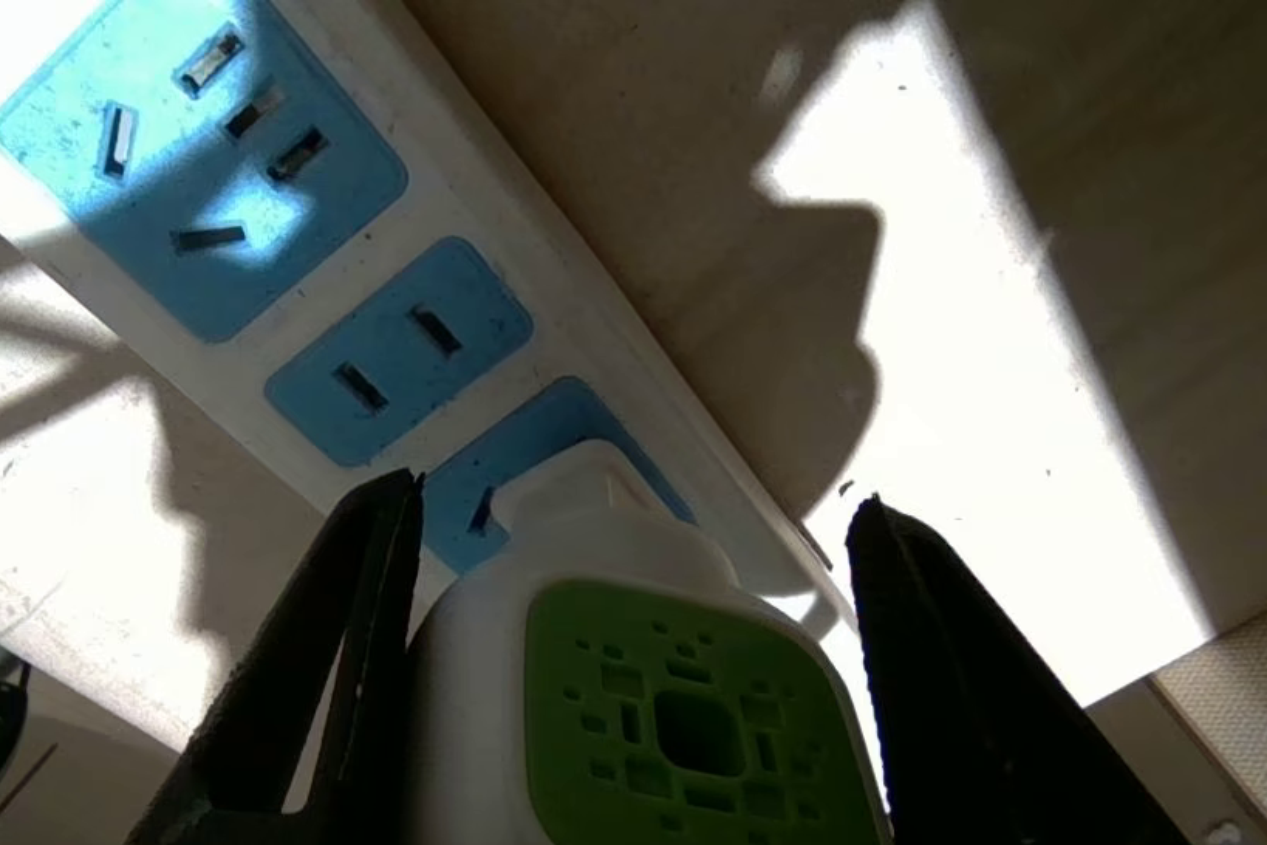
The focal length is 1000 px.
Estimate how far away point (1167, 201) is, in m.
0.165
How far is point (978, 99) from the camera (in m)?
0.152
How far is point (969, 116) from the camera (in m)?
0.153
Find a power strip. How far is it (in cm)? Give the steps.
Position in the image: (402, 355)
Endpoints: (295, 486), (546, 200)
Apparent span = √((546 - 295)² + (486 - 200)²) = 381 px
True span ≈ 5.2 cm
Depth = focal length × true span / apparent span = 1000 × 5.2 / 381 = 13.6 cm
